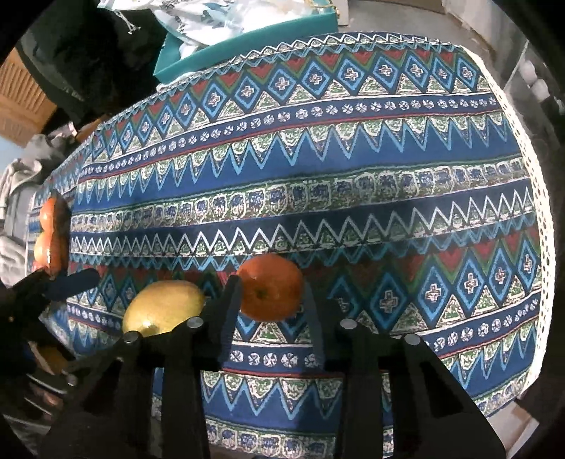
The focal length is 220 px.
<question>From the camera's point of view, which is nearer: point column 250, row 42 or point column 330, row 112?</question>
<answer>point column 330, row 112</answer>
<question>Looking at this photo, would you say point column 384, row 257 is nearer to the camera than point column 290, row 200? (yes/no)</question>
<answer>yes</answer>
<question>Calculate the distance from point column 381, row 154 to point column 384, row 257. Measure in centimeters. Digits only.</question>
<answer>8.2</answer>
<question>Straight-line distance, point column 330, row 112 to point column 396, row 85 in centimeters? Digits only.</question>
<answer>7.7</answer>
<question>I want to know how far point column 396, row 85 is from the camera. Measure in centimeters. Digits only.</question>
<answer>14.9</answer>
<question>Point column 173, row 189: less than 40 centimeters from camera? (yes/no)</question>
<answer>yes</answer>
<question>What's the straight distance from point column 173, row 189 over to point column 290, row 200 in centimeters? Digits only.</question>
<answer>12.1</answer>
